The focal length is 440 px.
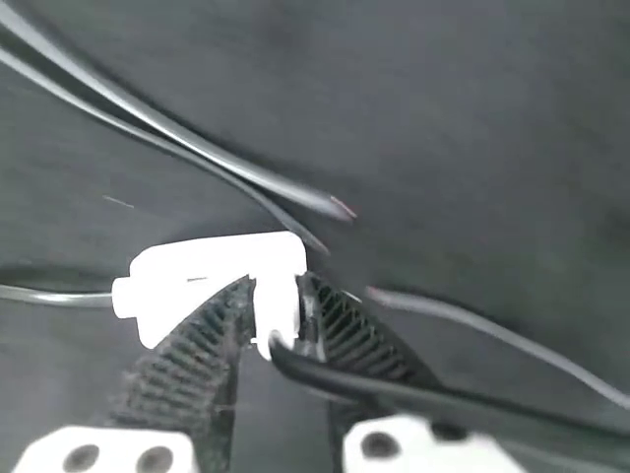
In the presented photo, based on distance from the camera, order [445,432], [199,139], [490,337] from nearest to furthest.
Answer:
[445,432] → [199,139] → [490,337]

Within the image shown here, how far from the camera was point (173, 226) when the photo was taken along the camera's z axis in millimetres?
132

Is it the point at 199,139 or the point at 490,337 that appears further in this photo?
the point at 490,337

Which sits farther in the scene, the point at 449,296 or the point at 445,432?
the point at 449,296

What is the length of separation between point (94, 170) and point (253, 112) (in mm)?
48

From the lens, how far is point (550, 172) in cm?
13.8

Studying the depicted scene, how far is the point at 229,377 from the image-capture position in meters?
0.094

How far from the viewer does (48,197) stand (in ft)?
0.416

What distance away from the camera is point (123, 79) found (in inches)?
4.67

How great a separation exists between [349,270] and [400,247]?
0.018 m

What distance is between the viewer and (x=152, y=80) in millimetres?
119

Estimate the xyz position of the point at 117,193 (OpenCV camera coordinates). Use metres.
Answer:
(-0.060, -0.012, 0.128)

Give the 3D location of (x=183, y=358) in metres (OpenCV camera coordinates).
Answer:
(-0.031, 0.026, 0.096)

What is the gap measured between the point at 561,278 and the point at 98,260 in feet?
0.487

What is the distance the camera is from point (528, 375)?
0.531 feet

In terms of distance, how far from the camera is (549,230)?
0.474 ft

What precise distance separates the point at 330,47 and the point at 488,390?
0.128 m

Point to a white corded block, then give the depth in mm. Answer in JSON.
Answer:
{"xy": [213, 271], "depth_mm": 134}
